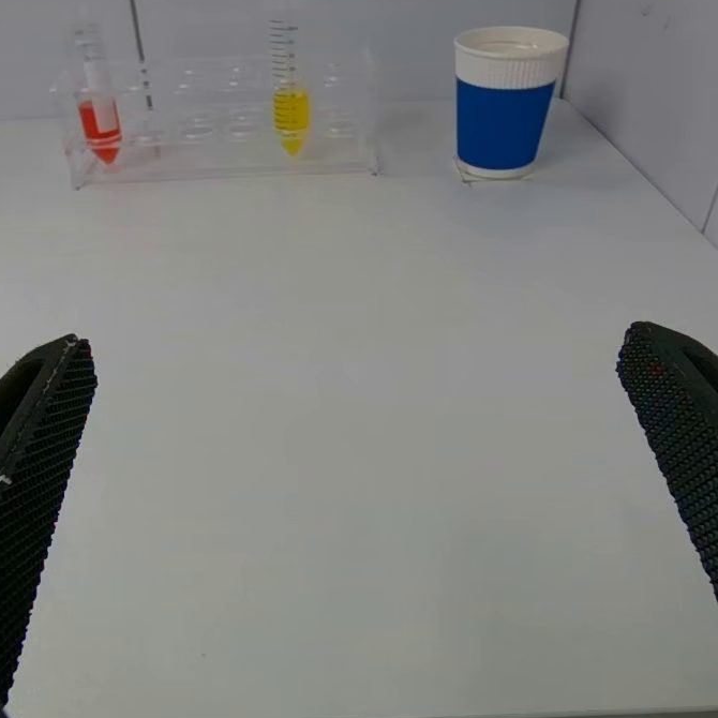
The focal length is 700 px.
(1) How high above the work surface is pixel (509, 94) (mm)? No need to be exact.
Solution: about 64mm
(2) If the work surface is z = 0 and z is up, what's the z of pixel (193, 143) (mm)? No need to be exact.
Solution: about 23mm
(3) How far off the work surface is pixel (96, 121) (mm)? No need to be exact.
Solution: about 46mm
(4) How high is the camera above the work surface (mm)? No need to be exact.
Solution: about 213mm
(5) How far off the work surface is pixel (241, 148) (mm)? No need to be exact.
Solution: about 18mm
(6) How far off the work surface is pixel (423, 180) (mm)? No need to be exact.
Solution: about 0mm
